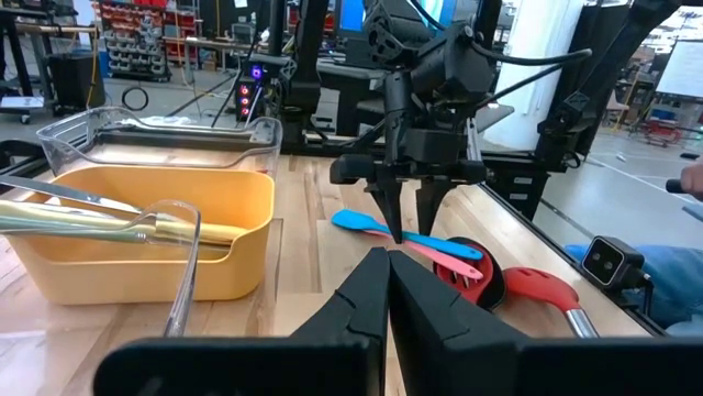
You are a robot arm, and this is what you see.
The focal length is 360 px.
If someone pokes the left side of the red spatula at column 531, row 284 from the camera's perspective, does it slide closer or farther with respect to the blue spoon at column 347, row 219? Farther
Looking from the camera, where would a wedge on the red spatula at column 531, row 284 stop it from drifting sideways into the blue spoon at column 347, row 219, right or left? Left
